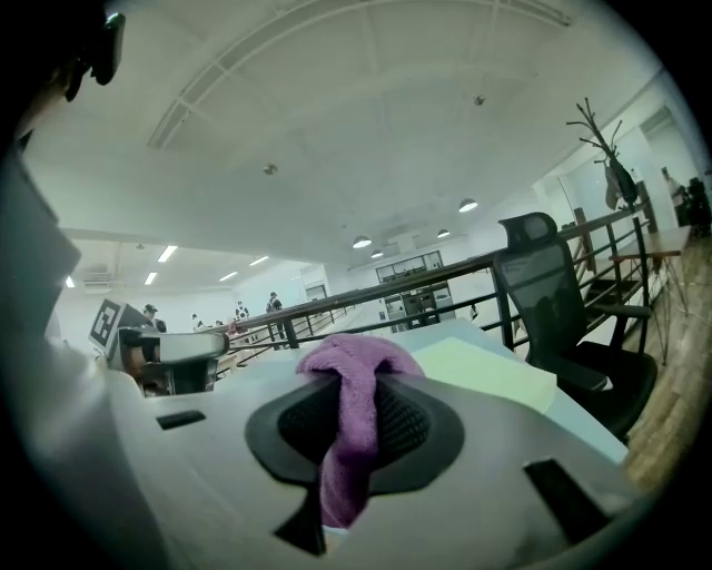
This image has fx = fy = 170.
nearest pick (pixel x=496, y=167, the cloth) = the cloth
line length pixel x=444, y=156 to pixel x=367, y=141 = 1977 mm
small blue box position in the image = small blue box not found
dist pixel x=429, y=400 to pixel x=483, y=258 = 1029 mm
